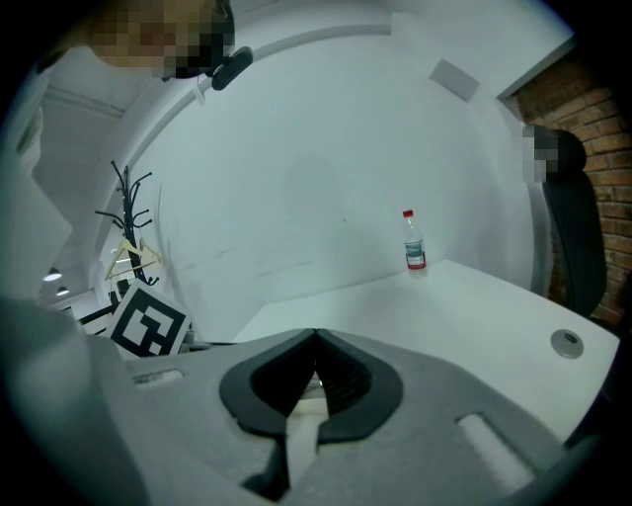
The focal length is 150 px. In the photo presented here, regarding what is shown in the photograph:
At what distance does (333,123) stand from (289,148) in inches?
8.35

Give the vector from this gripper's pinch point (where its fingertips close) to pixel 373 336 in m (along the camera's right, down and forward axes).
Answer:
(0.128, 0.131, 0.178)

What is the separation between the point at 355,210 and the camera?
0.544 m

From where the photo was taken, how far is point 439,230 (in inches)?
19.73

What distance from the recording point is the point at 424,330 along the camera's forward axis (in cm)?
24.3

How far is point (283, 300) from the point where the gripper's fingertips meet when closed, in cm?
57.0

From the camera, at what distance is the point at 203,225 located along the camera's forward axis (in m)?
0.650

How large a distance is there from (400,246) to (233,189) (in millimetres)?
757

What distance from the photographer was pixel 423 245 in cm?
42.2

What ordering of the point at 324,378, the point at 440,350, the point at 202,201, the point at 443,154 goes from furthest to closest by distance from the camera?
the point at 202,201
the point at 443,154
the point at 440,350
the point at 324,378

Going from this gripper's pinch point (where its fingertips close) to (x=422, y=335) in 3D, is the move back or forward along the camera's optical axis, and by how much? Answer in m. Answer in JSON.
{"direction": "forward", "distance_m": 0.128}

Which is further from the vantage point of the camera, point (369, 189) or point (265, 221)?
point (265, 221)

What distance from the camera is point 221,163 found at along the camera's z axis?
0.591 meters

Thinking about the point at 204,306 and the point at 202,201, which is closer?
the point at 202,201

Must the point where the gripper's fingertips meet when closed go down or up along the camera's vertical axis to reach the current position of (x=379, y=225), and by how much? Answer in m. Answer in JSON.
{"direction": "up", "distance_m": 0.151}

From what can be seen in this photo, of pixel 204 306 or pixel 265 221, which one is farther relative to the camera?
pixel 204 306

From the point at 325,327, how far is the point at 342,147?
0.634 metres

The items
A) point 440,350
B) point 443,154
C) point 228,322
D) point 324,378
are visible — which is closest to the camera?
point 324,378

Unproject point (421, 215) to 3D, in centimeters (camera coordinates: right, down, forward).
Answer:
(40.7, -13.9, 50.7)

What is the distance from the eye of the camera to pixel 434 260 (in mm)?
517

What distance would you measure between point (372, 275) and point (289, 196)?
0.456 m

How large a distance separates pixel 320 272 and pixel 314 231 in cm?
16.4

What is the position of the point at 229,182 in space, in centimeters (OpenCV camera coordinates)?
(-40.8, -32.1, 59.8)

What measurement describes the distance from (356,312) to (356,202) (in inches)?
15.35

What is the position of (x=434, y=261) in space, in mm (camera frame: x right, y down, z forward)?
(477, 41, 518)

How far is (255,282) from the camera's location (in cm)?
64.5

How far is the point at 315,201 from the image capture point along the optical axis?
1.840 ft
